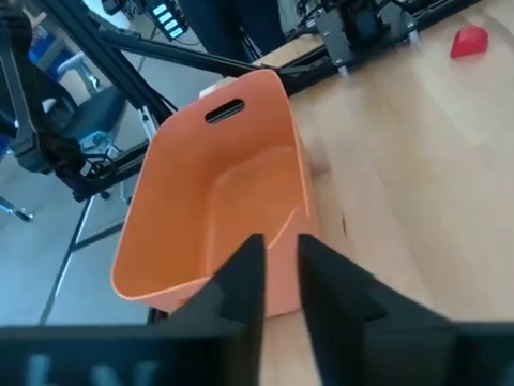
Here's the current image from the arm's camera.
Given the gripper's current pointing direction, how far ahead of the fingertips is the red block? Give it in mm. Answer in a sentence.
The approach depth from the fingertips to the red block is about 354 mm.

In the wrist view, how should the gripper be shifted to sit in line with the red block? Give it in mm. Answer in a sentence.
To face the red block head-on, the hand should translate 252 mm right and 77 mm up.

